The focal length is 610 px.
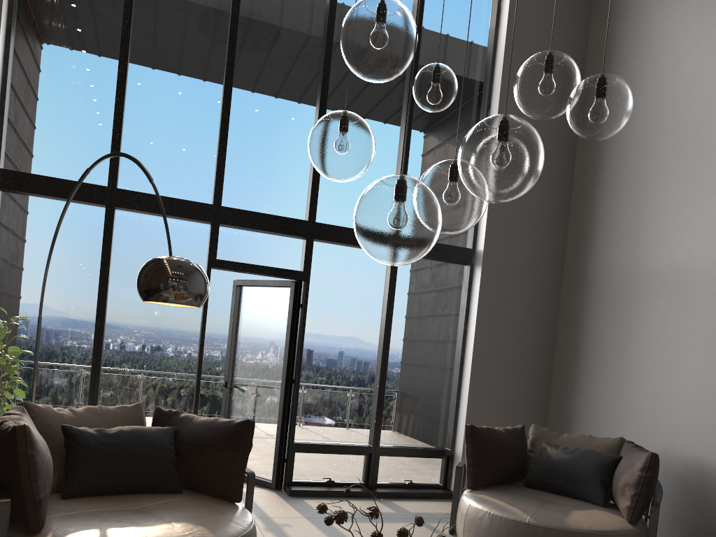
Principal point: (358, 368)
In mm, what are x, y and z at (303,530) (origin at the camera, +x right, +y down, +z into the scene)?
(-405, 1212, 4571)

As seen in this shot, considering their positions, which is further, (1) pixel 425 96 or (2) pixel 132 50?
(2) pixel 132 50

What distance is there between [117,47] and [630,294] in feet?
16.0

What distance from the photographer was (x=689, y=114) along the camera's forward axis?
4997 mm

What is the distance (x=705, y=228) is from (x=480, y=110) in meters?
2.59

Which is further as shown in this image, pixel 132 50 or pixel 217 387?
pixel 217 387

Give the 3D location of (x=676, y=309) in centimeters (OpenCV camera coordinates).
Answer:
(257, -47, 495)

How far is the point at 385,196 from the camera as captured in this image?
5.04ft

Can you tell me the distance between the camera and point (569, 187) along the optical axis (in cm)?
632

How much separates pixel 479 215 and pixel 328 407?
4077 mm

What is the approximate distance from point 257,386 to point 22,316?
2103 mm

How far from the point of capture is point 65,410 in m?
3.66

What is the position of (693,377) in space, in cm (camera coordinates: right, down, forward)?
(260, 8, 474)

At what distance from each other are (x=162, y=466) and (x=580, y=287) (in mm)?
4393

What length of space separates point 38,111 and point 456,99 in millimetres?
3811

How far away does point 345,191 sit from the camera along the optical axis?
5820mm

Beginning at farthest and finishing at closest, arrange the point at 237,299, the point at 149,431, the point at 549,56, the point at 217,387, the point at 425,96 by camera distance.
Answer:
the point at 217,387 → the point at 237,299 → the point at 149,431 → the point at 425,96 → the point at 549,56

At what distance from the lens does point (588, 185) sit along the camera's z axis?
6096 mm

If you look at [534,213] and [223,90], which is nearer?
[223,90]

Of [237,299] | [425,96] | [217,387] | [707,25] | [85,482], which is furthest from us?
[217,387]

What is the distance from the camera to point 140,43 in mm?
5167

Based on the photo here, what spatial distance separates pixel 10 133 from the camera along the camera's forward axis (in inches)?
193

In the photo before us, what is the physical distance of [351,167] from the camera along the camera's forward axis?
6.90ft
